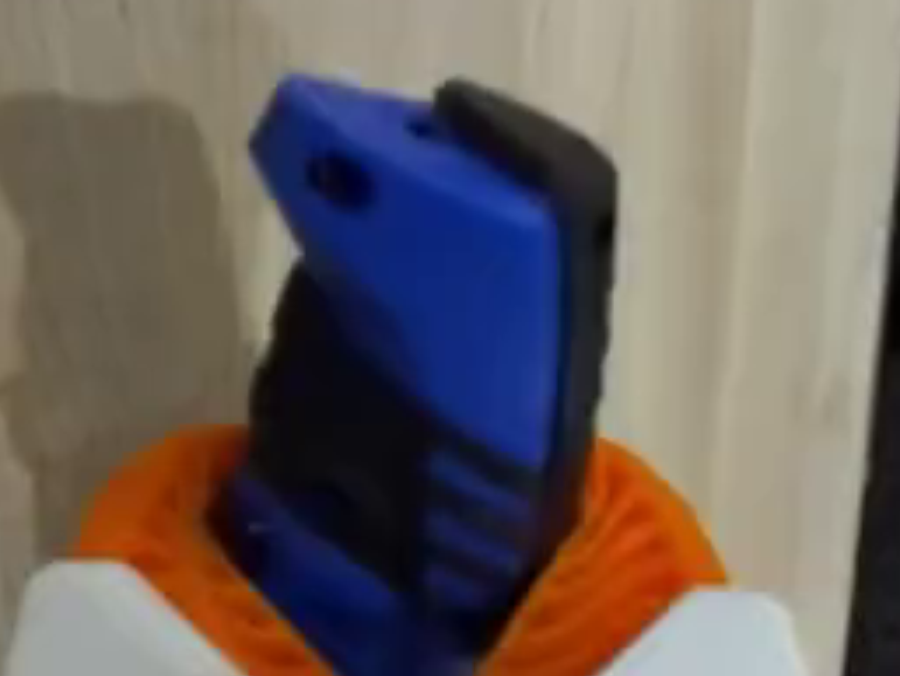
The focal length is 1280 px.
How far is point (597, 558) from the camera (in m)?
0.164
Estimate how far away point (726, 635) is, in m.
0.147
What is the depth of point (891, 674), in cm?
254.2
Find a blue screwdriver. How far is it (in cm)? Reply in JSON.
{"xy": [414, 376], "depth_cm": 15.8}
